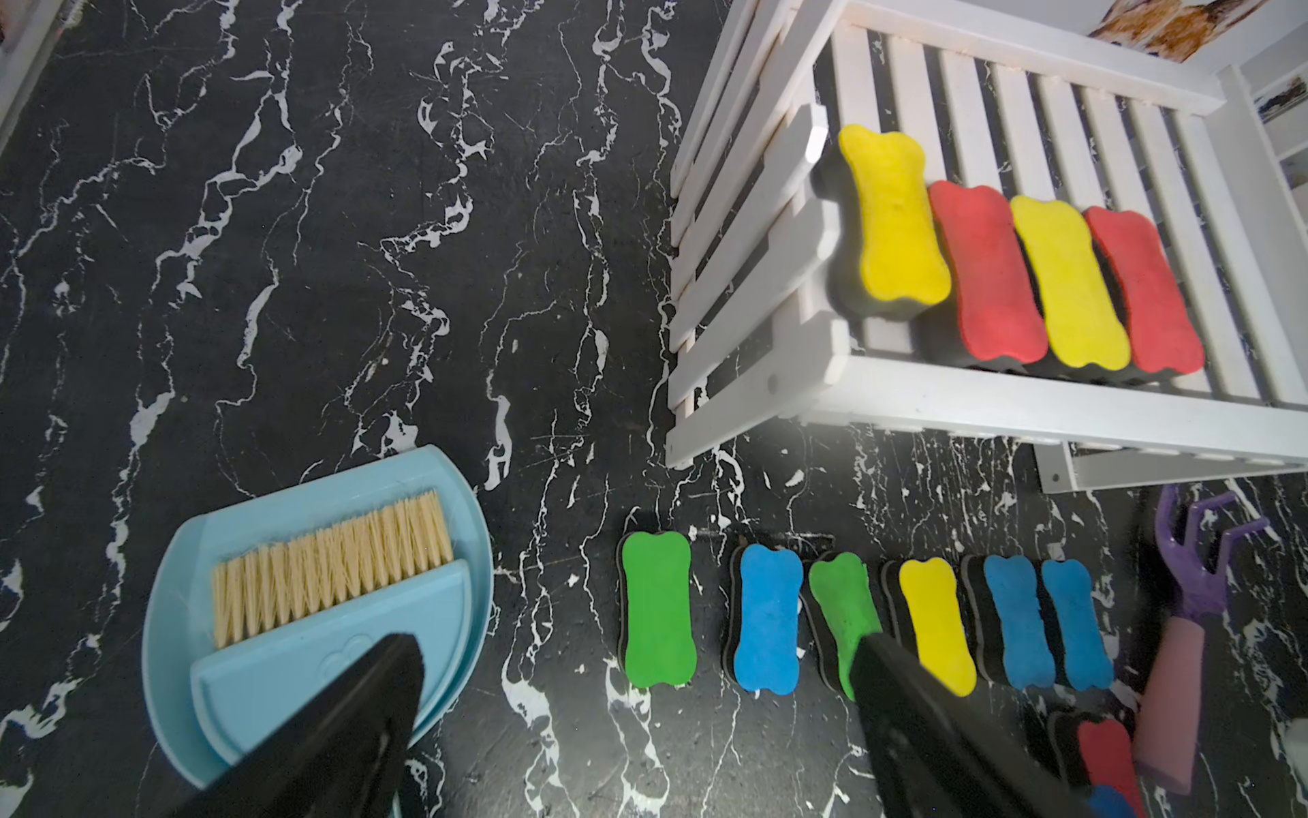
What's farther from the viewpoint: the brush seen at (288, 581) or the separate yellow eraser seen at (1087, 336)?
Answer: The brush
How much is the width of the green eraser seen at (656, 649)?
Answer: Approximately 35 millimeters
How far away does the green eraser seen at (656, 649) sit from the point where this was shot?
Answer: Approximately 239 millimeters
